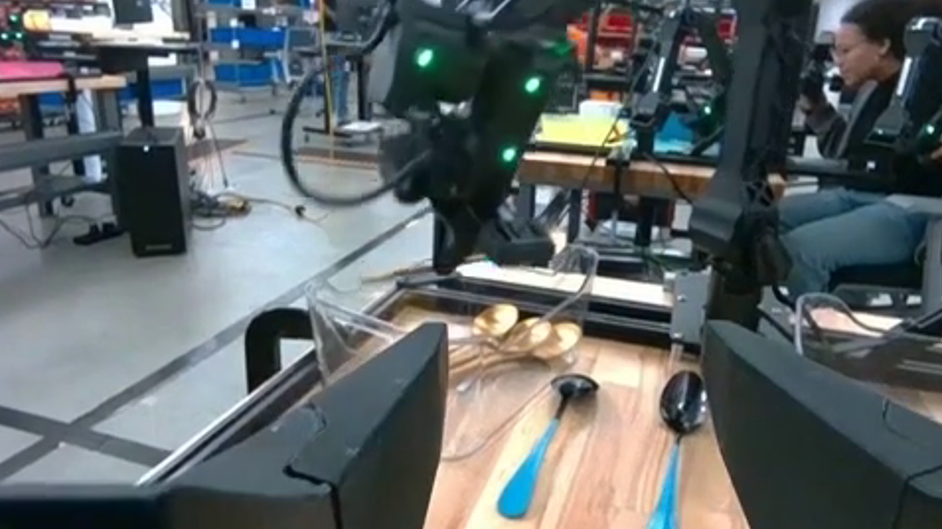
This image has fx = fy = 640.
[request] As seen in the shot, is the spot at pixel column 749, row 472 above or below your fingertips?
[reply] Below
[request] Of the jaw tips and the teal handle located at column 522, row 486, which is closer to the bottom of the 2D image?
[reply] The teal handle located at column 522, row 486
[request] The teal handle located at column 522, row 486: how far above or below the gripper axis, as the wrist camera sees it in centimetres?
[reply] Down by 26.6cm
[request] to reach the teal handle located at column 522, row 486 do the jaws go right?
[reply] No
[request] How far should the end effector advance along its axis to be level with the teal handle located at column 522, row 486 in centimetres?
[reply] 27.4cm
